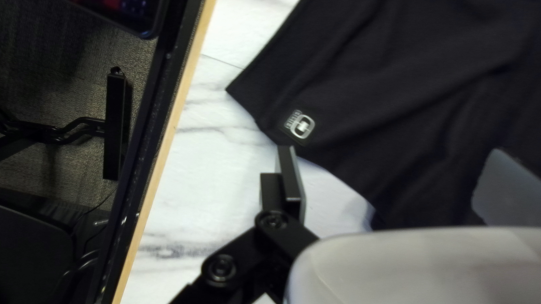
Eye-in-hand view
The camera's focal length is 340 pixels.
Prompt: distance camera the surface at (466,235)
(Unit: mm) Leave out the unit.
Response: 80

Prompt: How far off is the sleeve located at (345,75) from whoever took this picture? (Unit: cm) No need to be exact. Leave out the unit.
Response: 25

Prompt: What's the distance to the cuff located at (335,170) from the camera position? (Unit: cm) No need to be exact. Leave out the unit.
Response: 28

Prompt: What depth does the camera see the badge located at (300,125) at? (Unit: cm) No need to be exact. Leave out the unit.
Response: 25

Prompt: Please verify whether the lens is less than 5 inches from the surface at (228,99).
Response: no

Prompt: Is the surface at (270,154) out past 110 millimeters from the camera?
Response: yes

